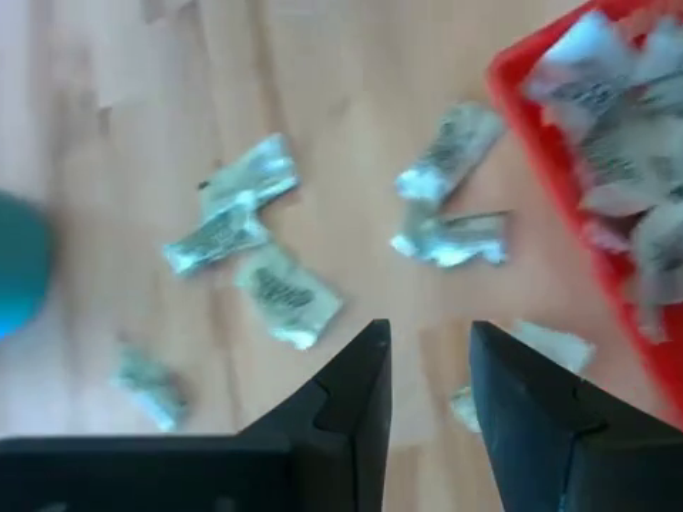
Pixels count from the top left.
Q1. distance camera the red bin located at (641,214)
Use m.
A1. 0.153 m

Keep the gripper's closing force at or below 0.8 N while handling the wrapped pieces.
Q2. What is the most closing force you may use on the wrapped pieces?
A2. You may use at most 0.8 N.

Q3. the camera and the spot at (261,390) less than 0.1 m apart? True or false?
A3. false

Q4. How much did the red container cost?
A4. I can't tell its price from the photo.

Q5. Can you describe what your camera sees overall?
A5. I'm looking down at a light wooden surface with several small, shiny wrapped packets scattered on it. A red container at the right holds more of them, and part of a rounded teal object shows at the left edge. My two dark gripper fingers reach in from the bottom, and the picture is rather blurry.

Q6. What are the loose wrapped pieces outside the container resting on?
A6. A light wooden surface

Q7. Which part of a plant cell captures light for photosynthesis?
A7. The chloroplast

